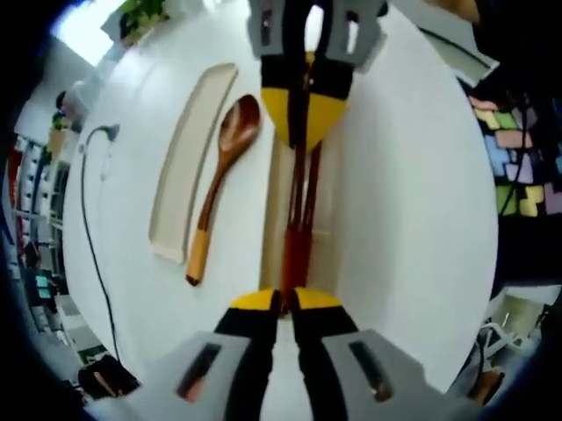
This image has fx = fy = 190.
<question>the depth at the surface at x=156, y=95? Roughly is fine. Reply in plain English.</question>
<answer>The depth is 208 mm.</answer>
<question>So how far away from us is the surface at x=146, y=201 in this picture? Roughly is fine. Reply in plain English.</question>
<answer>Somewhere near 176 mm.</answer>
<question>Which one is closer to the lens, the surface at x=412, y=144 or the surface at x=138, y=264, in this image? Reply in plain English.</question>
<answer>The surface at x=412, y=144 is nearer.</answer>
<question>Estimate the distance from the camera to the surface at x=270, y=280. Roughly is fine. Reply in plain English.</question>
<answer>Roughly 137 mm.</answer>
